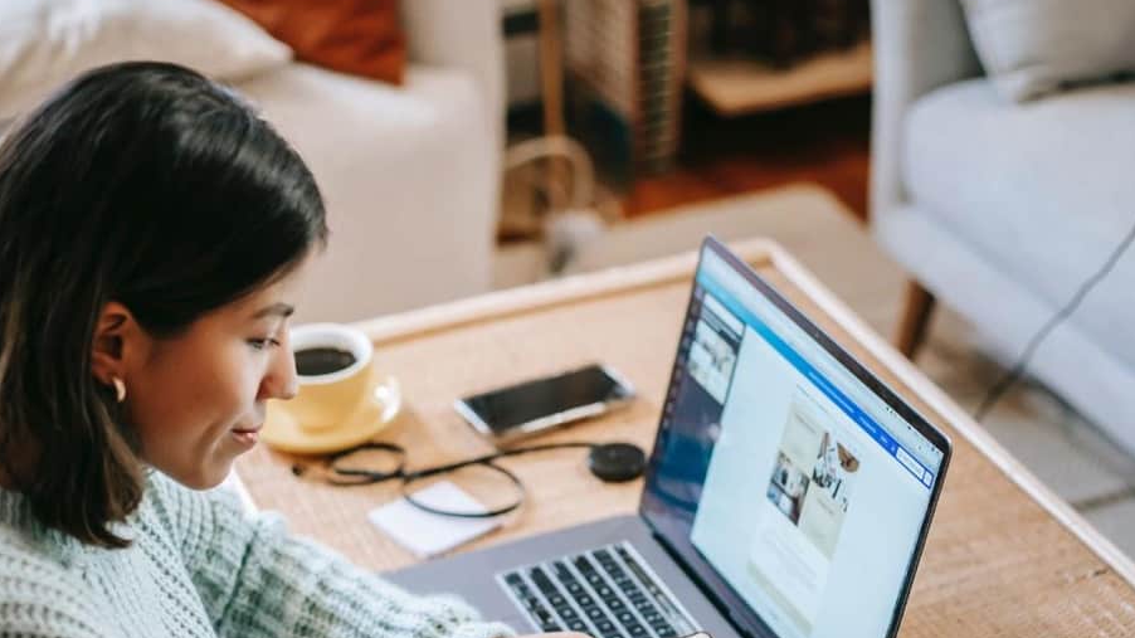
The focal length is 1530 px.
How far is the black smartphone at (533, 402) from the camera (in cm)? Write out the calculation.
Opposite edges: (468, 422), (626, 383)
Actual span parallel to the image plane: about 14.8 cm
Apparent span = sqrt((626 - 468)^2 + (422 - 383)^2) = 163 px
Distance from the camera = focal length * actual span / apparent span = 1530 * 14.8 / 163 = 138.9 cm
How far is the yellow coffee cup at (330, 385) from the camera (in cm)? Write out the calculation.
Opposite edges: (328, 324), (328, 432)
Actual span parallel to the image plane: about 9.4 cm
Apparent span = 432 - 324 = 108 px
Distance from the camera = focal length * actual span / apparent span = 1530 * 9.4 / 108 = 133.2 cm
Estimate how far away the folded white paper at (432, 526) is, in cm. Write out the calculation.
Opposite edges: (368, 515), (500, 520)
Actual span parallel to the image plane: about 10.8 cm
Apparent span = sqrt((500 - 368)^2 + (520 - 515)^2) = 132 px
Distance from the camera = focal length * actual span / apparent span = 1530 * 10.8 / 132 = 125.2 cm
